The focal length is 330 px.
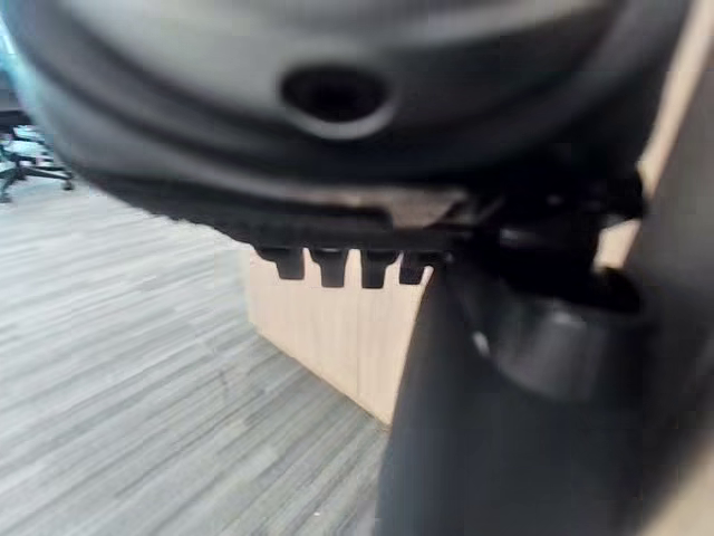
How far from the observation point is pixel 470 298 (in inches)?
2.07

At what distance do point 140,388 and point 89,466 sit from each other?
193 mm

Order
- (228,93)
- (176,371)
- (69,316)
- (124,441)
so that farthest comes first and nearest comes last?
1. (69,316)
2. (176,371)
3. (124,441)
4. (228,93)

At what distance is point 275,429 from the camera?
2.409ft

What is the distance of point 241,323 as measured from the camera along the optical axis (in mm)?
1038

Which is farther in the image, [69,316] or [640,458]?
[69,316]

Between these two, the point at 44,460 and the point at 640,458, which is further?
the point at 44,460

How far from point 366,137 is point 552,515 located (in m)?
0.062

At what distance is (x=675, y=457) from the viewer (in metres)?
0.067

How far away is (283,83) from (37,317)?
142.0cm

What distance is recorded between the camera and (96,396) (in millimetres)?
780

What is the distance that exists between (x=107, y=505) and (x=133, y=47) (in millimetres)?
823

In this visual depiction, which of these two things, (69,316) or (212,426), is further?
(69,316)

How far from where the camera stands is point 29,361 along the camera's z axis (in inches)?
34.09

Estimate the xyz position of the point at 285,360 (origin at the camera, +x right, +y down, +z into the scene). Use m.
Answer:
(-0.234, 0.196, 0.913)

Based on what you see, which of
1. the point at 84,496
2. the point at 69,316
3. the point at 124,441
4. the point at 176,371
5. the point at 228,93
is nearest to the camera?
the point at 228,93

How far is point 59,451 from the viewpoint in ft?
2.188

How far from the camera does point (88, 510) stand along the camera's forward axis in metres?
0.582

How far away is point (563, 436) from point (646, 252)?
0.122 ft

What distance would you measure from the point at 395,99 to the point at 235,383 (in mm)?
903

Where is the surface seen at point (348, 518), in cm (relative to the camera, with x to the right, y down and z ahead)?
(-3.8, 41.1, 59.9)

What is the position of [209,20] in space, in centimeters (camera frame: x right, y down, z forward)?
(-1.7, -2.8, 3.4)

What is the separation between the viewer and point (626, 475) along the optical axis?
50 mm
